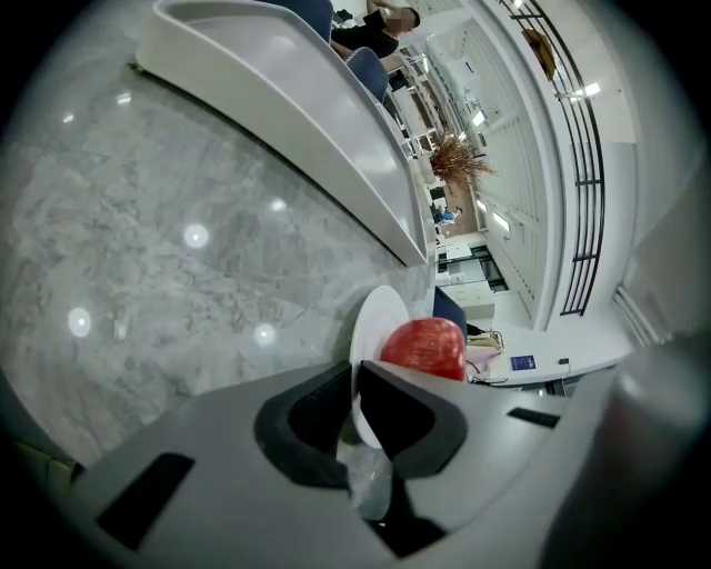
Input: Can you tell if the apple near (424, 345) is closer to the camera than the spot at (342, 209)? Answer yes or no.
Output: Yes
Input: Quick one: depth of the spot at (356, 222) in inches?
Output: 6.4 inches
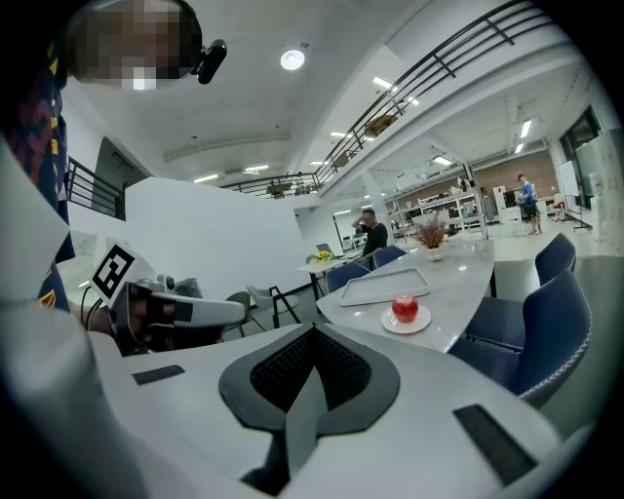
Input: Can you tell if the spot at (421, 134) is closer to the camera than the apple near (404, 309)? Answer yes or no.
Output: No
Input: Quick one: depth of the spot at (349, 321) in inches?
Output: 19.8 inches
